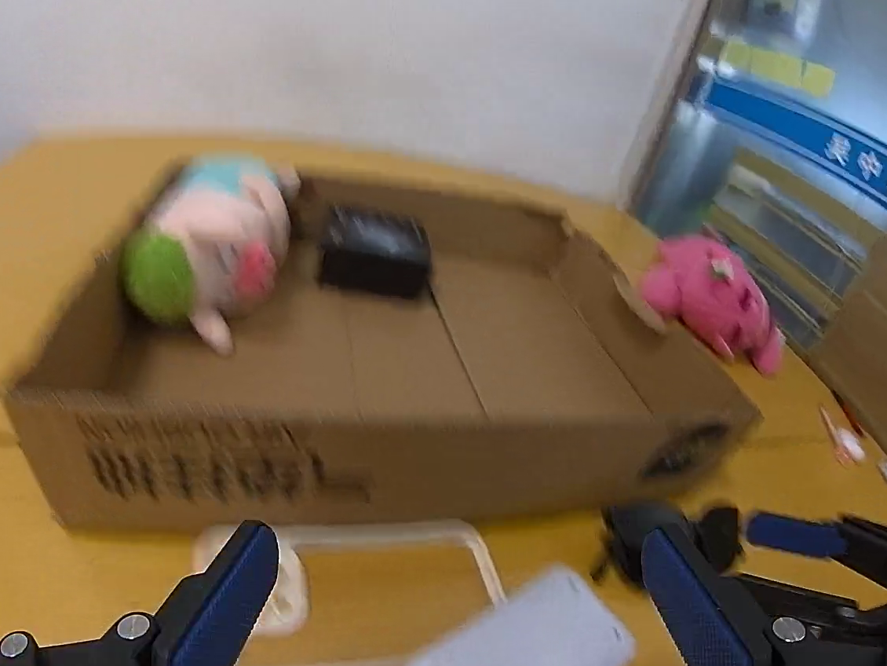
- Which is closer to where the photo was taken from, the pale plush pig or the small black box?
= pale plush pig
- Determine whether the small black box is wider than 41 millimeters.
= Yes
